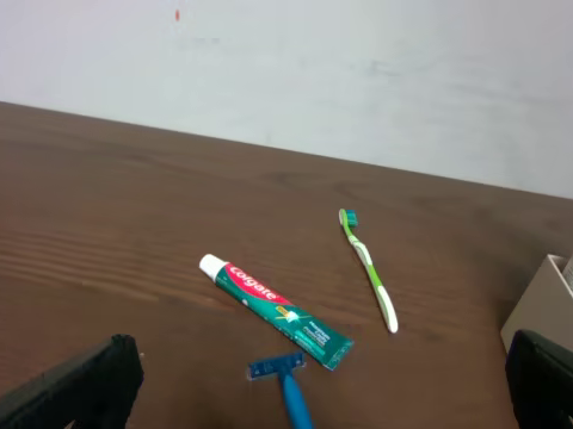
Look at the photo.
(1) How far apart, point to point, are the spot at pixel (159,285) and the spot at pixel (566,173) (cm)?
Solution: Roughly 61.8cm
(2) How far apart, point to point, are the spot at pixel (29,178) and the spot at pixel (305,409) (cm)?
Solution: Roughly 40.4cm
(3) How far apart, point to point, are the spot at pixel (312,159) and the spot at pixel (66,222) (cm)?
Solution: Roughly 34.1cm
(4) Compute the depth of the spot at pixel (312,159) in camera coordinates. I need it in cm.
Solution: Roughly 60.0cm
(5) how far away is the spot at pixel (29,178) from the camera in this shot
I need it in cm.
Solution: Roughly 45.6cm
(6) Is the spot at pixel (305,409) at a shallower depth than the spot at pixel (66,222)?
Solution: Yes
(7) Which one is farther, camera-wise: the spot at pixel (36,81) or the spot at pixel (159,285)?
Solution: The spot at pixel (36,81)
